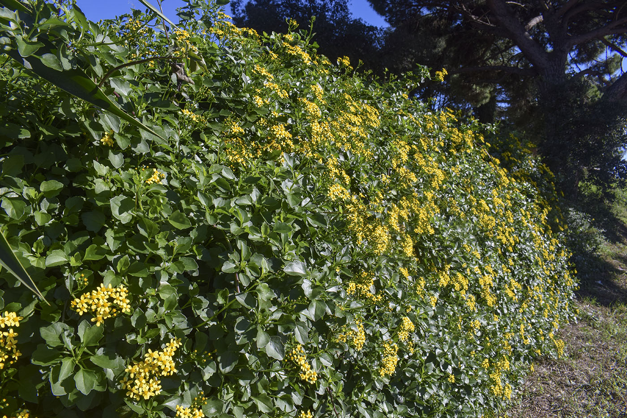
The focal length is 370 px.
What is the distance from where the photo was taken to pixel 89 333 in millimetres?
1002

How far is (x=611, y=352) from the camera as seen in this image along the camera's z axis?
4551mm

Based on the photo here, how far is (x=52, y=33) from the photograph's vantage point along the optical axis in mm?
940

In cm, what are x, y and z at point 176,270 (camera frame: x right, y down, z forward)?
(-42, 19, 114)

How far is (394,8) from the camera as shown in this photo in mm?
11242

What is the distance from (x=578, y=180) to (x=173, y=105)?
910 cm

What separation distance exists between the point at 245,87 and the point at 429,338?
189 centimetres

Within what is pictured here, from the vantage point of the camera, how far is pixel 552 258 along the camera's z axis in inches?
212

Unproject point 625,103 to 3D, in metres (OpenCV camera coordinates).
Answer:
(6.70, -2.27, 7.98)

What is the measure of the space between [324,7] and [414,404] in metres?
12.9

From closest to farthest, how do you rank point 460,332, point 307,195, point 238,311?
1. point 238,311
2. point 307,195
3. point 460,332

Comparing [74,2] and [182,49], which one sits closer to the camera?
[74,2]

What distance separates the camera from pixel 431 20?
11094 millimetres

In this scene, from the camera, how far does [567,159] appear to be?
802cm

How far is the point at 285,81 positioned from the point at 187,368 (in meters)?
1.73

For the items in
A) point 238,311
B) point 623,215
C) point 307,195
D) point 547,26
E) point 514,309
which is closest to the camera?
point 238,311

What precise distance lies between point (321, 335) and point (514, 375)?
108 inches

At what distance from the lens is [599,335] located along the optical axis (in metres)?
4.94

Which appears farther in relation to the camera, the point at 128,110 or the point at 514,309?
the point at 514,309

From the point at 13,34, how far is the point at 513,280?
168 inches

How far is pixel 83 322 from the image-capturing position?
3.31ft

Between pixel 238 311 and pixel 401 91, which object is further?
pixel 401 91

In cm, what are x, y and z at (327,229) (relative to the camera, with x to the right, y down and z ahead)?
(7, 9, 175)
